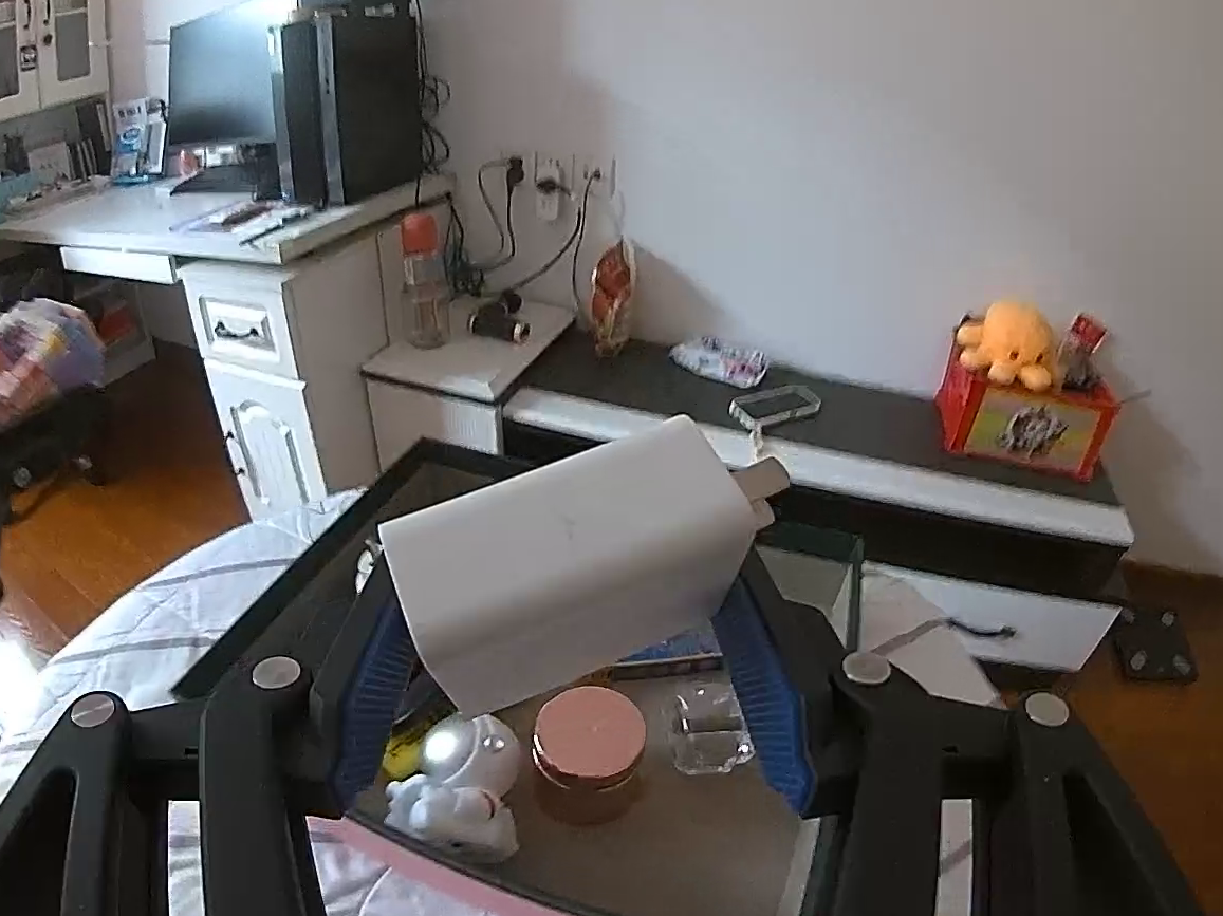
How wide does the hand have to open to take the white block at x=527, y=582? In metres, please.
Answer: 0.049 metres or so.
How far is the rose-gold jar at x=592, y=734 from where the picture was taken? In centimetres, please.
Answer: 22.8 centimetres or so.
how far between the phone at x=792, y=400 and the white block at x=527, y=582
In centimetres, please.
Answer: 114.8 centimetres or so.
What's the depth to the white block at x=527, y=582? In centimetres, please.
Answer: Depth: 8.2 centimetres.
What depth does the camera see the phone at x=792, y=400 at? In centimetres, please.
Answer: About 114.9 centimetres from the camera.
